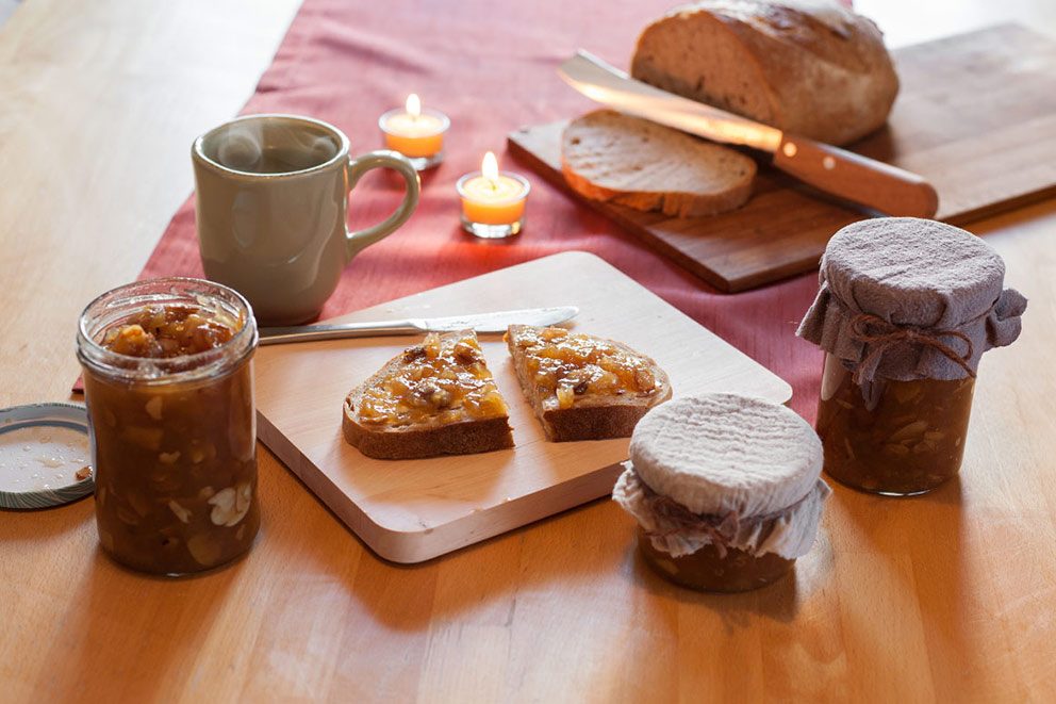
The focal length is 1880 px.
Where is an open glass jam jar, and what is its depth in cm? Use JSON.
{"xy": [172, 423], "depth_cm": 85.8}
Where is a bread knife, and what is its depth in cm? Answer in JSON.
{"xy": [759, 135], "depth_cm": 127.4}
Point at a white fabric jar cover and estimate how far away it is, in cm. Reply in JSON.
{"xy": [725, 476], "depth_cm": 86.1}
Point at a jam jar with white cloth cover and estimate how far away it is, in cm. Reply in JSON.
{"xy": [904, 349], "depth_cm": 91.7}
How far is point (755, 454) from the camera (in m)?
0.881
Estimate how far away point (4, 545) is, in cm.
91.7
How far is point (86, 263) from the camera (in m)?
1.163
